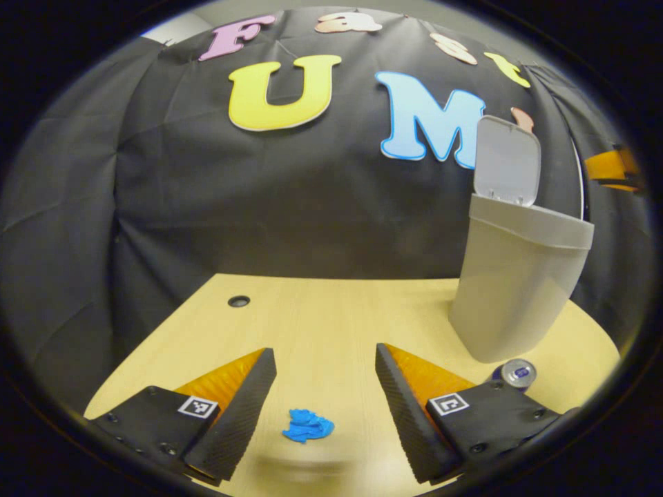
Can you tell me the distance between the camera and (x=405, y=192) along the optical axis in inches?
21.84

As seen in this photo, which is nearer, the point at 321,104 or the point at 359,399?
the point at 359,399

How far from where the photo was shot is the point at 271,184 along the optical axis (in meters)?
0.553

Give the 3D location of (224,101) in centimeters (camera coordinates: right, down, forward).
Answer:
(-32.1, -52.2, 47.5)

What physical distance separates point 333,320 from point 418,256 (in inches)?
13.22

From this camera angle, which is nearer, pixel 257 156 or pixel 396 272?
pixel 257 156

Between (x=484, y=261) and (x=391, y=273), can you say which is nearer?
(x=484, y=261)

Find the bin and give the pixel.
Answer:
[517,290]

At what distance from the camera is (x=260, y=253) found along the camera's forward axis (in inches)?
24.17

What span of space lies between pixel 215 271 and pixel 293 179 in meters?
0.406

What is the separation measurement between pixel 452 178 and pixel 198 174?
73.3 cm

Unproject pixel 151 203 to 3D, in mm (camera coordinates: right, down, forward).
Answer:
(-615, -185, 559)

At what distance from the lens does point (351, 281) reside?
619mm

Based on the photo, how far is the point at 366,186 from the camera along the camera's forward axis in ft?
1.815

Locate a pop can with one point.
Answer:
(516, 373)

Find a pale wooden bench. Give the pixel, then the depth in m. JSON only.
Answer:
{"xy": [323, 311], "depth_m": 0.477}

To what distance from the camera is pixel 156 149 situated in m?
0.504

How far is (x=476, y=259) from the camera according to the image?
14.26 inches

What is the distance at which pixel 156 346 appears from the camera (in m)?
0.295

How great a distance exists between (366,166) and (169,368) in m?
0.674
